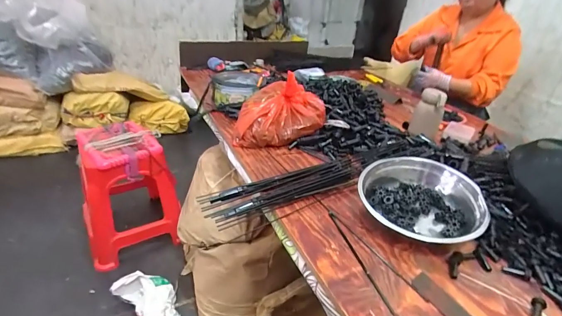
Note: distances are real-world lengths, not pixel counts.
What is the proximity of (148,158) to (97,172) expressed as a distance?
18.7cm

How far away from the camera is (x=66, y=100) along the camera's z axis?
6.429 ft

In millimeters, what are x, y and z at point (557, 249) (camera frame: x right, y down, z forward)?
(493, 163, 561)

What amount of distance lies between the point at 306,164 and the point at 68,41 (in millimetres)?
2025

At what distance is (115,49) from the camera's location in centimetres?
251.9

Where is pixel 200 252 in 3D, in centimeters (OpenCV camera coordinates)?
(-28.9, 34.0, 113.5)

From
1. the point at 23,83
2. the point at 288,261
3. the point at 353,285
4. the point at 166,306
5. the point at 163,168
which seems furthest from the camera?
the point at 23,83

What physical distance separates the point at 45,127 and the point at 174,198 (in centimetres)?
127.0

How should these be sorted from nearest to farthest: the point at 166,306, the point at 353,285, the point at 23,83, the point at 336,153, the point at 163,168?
the point at 353,285 < the point at 336,153 < the point at 166,306 < the point at 163,168 < the point at 23,83

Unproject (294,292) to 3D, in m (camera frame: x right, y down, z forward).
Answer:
(0.046, 0.443, 1.040)

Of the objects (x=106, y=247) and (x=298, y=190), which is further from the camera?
(x=106, y=247)

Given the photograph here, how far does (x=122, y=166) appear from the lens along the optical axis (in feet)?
4.00

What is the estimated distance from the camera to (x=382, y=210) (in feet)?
1.99

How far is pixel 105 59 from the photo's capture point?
211.5 centimetres

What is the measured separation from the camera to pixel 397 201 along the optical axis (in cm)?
63.3

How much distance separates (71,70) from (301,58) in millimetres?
1496

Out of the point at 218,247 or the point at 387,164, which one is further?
the point at 218,247

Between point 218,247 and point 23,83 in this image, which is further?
point 23,83

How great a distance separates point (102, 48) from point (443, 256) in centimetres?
225.0

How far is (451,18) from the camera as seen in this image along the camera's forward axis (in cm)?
146.0

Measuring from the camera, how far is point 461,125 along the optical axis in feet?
3.60

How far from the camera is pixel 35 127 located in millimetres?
2010

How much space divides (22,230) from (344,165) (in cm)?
162.7
